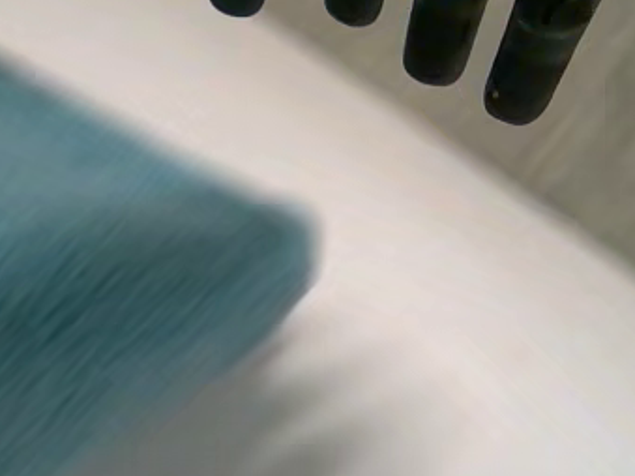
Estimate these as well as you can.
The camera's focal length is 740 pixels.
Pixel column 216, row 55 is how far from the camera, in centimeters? 57.0 cm
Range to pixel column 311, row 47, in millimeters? 730 mm
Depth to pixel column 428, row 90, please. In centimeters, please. 67.1 cm
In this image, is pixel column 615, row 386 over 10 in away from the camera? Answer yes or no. yes
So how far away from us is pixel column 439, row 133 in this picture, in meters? 0.668 m
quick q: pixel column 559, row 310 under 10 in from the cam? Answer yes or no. no
